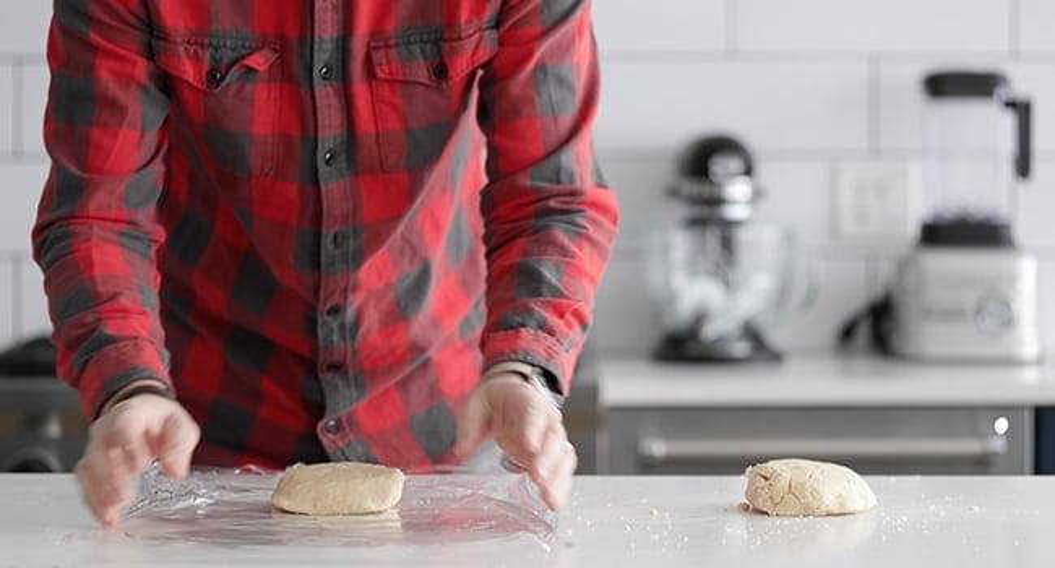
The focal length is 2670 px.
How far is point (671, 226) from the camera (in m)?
4.21
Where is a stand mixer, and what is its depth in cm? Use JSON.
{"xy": [718, 262], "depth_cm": 403.4}
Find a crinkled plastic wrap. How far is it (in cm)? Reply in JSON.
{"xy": [398, 524], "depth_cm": 253.5}
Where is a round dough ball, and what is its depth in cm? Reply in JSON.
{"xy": [807, 489], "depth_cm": 257.6}
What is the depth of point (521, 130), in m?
2.82
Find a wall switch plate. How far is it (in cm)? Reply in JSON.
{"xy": [877, 202], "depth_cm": 421.8}
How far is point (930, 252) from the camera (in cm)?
398.9
